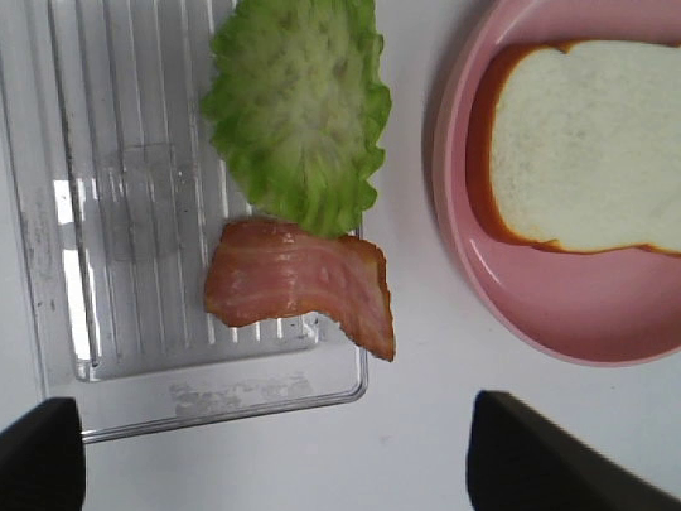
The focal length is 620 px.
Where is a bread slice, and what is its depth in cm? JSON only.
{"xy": [573, 152], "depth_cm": 29.7}
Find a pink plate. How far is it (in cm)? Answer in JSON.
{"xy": [607, 308], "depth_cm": 33.8}
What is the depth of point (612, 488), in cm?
8.3
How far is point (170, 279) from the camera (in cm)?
29.0
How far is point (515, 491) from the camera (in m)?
0.10
